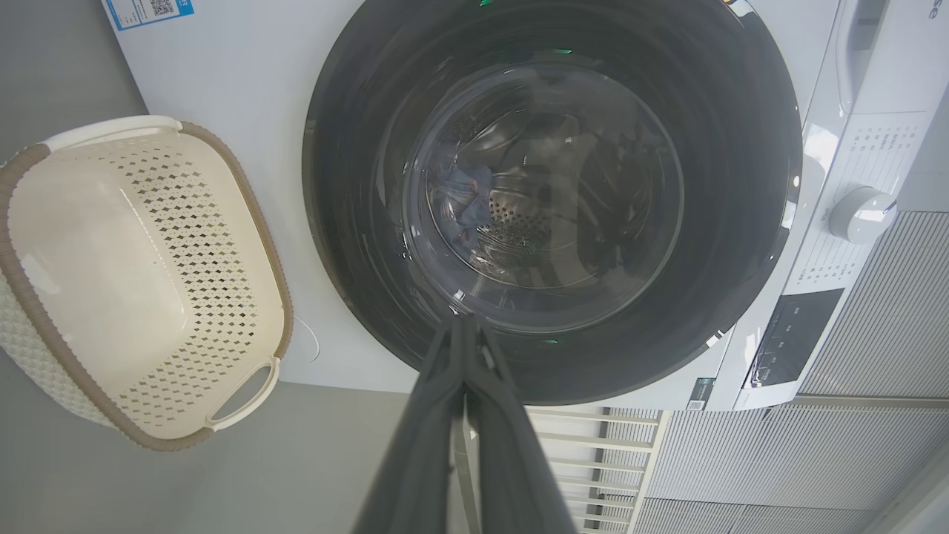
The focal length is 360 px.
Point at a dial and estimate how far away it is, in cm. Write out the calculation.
Position in the image: (860, 216)
Opposite edges: (850, 242), (871, 187)
Span in pixels = √((871 − 850)² + (242 − 187)²) = 59 px
Real span ≈ 5.3 cm
Distance = focal length × real span / span in pixels = 360 × 5.3 / 59 = 32.3 cm
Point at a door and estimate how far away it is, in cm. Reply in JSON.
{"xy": [356, 222], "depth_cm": 37.5}
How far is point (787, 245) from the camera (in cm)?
35.5
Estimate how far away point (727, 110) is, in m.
0.275
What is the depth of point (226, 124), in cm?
39.4
